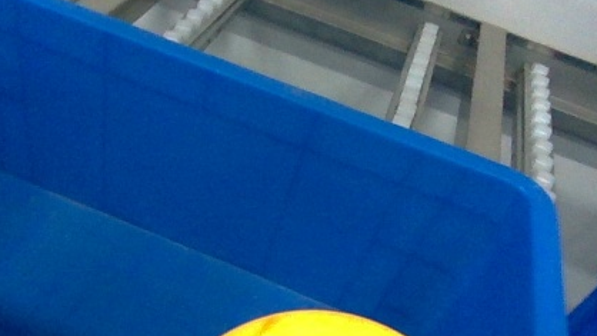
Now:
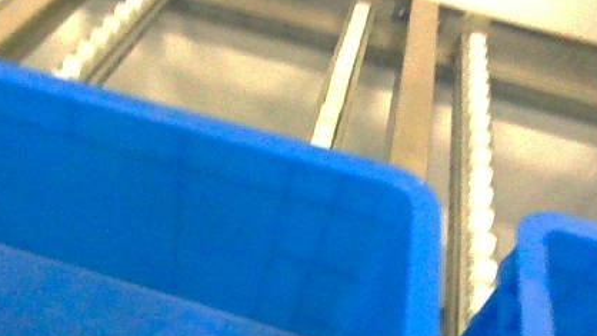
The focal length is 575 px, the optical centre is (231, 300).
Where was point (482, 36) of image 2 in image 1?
[544, 67]
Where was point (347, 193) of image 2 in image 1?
[464, 188]
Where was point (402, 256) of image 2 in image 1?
[519, 250]
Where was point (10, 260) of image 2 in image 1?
[106, 226]
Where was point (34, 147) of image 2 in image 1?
[162, 116]
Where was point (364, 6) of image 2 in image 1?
[434, 26]
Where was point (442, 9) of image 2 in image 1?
[508, 37]
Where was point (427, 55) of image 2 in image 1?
[497, 79]
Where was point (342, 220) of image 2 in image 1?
[452, 214]
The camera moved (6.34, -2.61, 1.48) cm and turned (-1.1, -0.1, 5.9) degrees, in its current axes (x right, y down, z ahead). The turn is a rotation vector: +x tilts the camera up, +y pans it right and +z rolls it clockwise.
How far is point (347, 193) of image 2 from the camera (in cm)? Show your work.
Same point in image 1: (464, 188)
Lens distortion: small
Without the rotation = (464, 188) rotated by (1.1, 0.1, -5.9) degrees = (453, 153)
Disparity in x = 453 - 347 = 106 px
Pixels from centre = 453 - 231 = 222 px
Depth = (focal length * move right - pixels from centre * move ahead) / disparity = (575 * 6.34 - 222 * 1.48) / 106 = (3645.5 - 328.56) / 106 = 3316.94 / 106 = 31.3 cm
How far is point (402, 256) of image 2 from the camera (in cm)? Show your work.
Same point in image 1: (519, 250)
Lens distortion: small
Without the rotation = (519, 250) rotated by (1.1, 0.1, -5.9) degrees = (514, 209)
Disparity in x = 514 - 402 = 112 px
Pixels from centre = 514 - 231 = 283 px
Depth = (focal length * move right - pixels from centre * move ahead) / disparity = (575 * 6.34 - 283 * 1.48) / 112 = (3645.5 - 418.84) / 112 = 3226.66 / 112 = 28.8 cm
